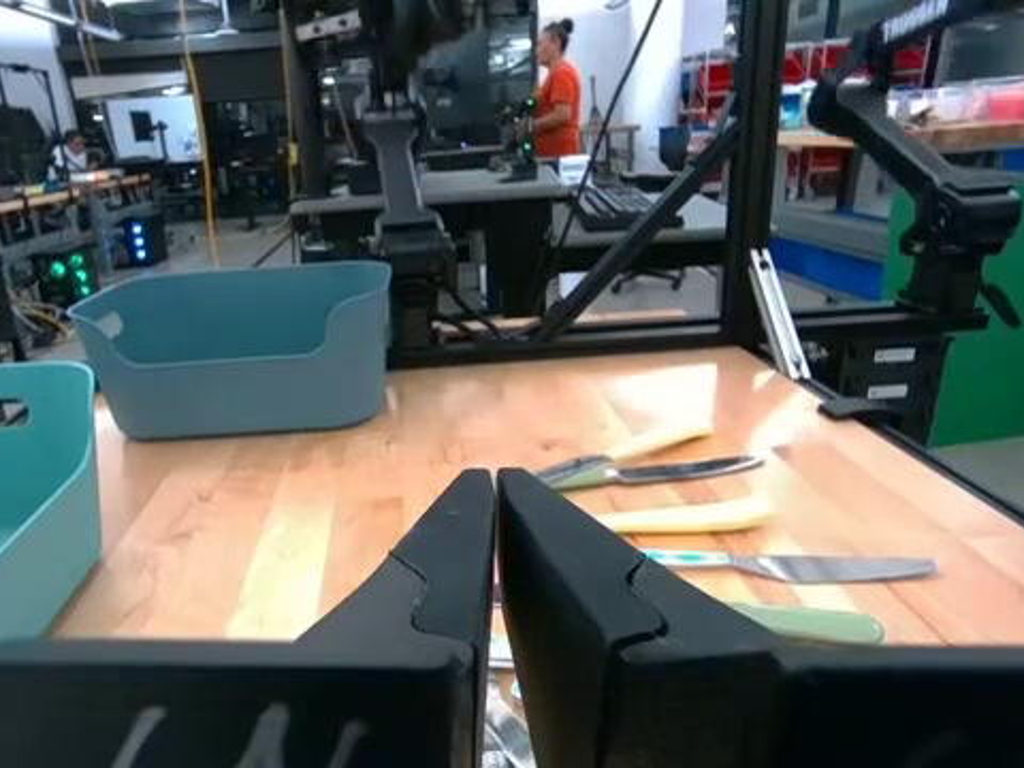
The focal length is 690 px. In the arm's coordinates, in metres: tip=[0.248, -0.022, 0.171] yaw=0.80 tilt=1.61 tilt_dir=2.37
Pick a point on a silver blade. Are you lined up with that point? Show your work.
Silver blade: at (798, 568)
Spot straight below the gripper: below the picture
Gap right in the picture ~ 0.187 m
Gap up in the picture ~ 0.250 m
Picture right, in the arm's axes = (cos(yaw), sin(yaw)) = (cos(0.80), sin(0.80)) = (0.697, 0.717)
Picture up, in the arm's axes = (-sin(yaw), cos(yaw)) = (-0.717, 0.697)
Move = gap right * picture right + gap up * picture up = 0.187 * (0.697, 0.717) + 0.250 * (-0.717, 0.697) = (-0.049, 0.308) m
Target = tip + move = (0.248, -0.022) + (-0.049, 0.308) = (0.199, 0.286) m
Length of the move = sqrt((-0.049)**2 + 0.308**2) = 0.312 m
Lined up (within 0.02 m)? 0.312 >= 0.02, so no
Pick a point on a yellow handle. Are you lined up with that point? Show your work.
Yellow handle: at (728, 515)
Spot straight below the gripper: below the picture
Gap right in the picture ~ 0.166 m
Gap up in the picture ~ 0.302 m
Picture right, in the arm's axes = (cos(yaw), sin(yaw)) = (cos(0.80), sin(0.80)) = (0.697, 0.717)
Picture up, in the arm's axes = (-sin(yaw), cos(yaw)) = (-0.717, 0.697)
Move = gap right * picture right + gap up * picture up = 0.166 * (0.697, 0.717) + 0.302 * (-0.717, 0.697) = (-0.101, 0.330) m
Target = tip + move = (0.248, -0.022) + (-0.101, 0.330) = (0.147, 0.308) m
Length of the move = sqrt((-0.101)**2 + 0.330**2) = 0.345 m
Lined up (within 0.02 m)? 0.345 >= 0.02, so no
